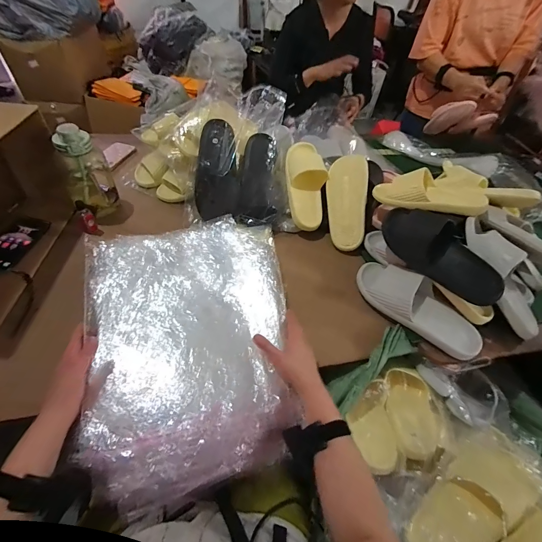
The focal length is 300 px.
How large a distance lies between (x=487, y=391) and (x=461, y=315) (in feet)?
0.734

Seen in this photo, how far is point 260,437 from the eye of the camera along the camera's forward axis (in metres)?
0.476

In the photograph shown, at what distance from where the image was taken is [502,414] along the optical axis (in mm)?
679

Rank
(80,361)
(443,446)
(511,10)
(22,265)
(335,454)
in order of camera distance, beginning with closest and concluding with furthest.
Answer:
1. (335,454)
2. (80,361)
3. (443,446)
4. (22,265)
5. (511,10)

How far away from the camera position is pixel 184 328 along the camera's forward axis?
1.811 ft

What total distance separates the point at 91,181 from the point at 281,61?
99.7 centimetres

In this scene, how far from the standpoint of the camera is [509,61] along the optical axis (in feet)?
4.034

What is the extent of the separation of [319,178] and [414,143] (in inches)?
26.01

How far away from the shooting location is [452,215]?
0.698m

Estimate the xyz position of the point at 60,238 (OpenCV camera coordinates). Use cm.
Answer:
(-50.8, -7.9, 71.8)

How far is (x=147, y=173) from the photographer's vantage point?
90.4 centimetres

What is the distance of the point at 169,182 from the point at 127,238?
317mm

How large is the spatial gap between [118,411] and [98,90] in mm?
2389

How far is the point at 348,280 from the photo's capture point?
735mm

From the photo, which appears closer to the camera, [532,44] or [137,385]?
[137,385]

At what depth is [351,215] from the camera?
80.0 centimetres

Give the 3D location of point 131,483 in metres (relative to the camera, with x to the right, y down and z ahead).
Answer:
(-0.200, 0.305, 0.427)

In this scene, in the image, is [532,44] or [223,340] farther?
[532,44]

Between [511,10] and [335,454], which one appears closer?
[335,454]

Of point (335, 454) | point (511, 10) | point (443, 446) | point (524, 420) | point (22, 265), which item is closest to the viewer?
point (335, 454)

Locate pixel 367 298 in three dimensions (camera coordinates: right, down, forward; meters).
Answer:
(0.224, 0.064, 0.689)

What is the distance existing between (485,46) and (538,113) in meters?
0.349

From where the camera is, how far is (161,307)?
56.5cm
